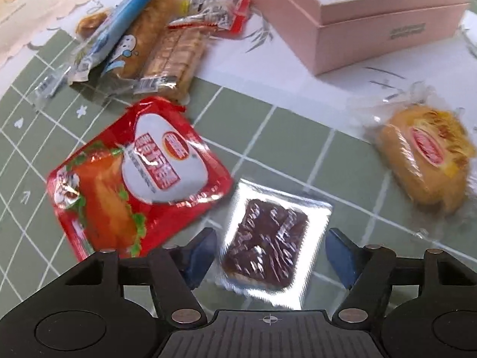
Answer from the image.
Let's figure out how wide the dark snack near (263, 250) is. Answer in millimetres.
38 mm.
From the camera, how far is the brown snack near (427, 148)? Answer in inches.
6.1 in.
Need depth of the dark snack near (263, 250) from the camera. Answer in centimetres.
15.9 cm.
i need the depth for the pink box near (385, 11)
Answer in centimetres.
18.1 cm.
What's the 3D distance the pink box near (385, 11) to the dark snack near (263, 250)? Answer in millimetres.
191 mm.
